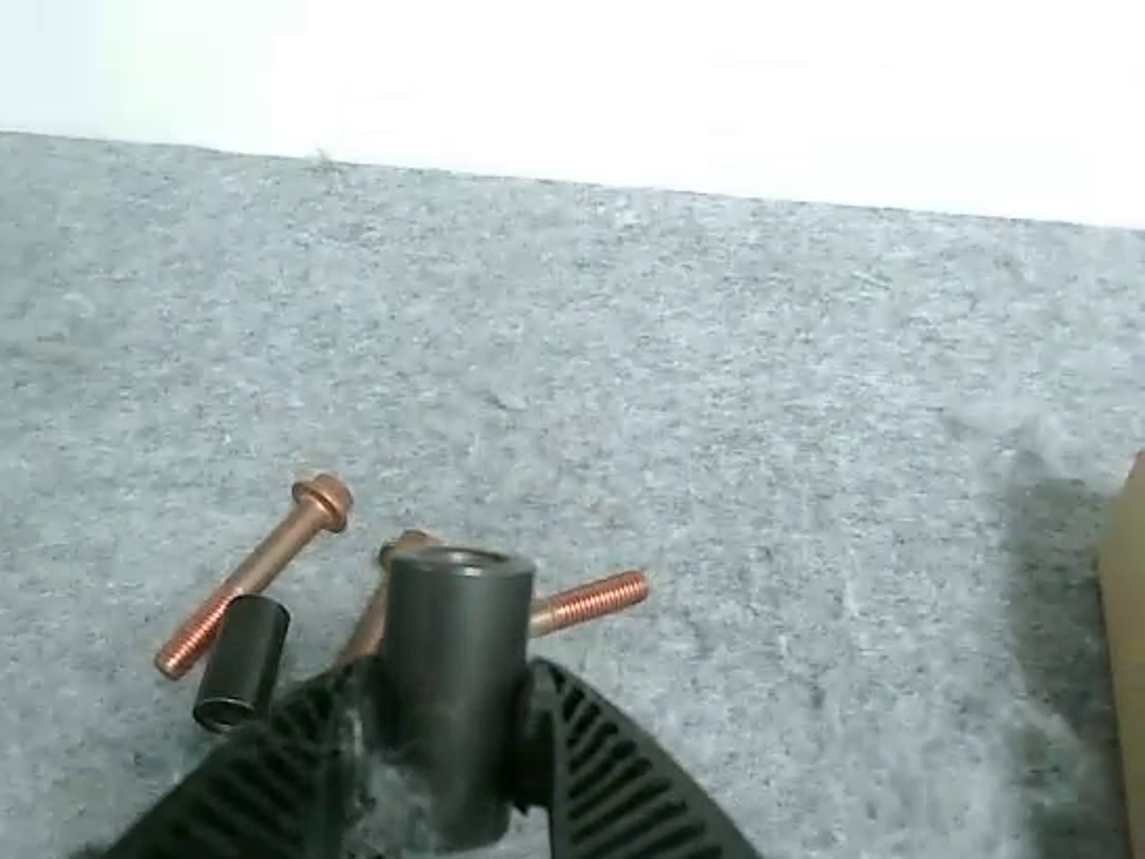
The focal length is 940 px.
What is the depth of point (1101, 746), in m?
0.23
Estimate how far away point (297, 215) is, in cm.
44.3
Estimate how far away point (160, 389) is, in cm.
35.0
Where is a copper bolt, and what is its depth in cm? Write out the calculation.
Location: (320, 509)
Edges: (155, 656), (344, 483)
Apparent size = √((344 - 155)² + (656 - 483)²) = 256 px
True size ≈ 7.3 cm
Depth = focal length · true size / apparent size = 940 · 7.3 / 256 = 26.8 cm
